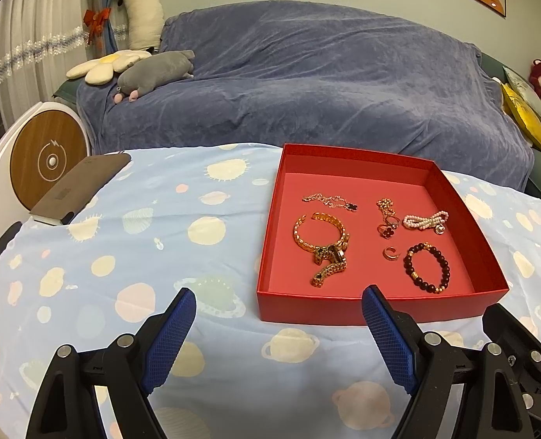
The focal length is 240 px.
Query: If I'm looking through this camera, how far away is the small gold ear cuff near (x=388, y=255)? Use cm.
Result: 23.8 cm
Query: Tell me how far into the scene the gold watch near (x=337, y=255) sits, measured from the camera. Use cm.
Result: 22.4 cm
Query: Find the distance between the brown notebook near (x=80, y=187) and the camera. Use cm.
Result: 33.8 cm
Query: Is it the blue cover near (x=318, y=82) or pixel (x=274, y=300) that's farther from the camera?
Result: The blue cover near (x=318, y=82)
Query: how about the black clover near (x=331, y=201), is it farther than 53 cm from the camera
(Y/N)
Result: N
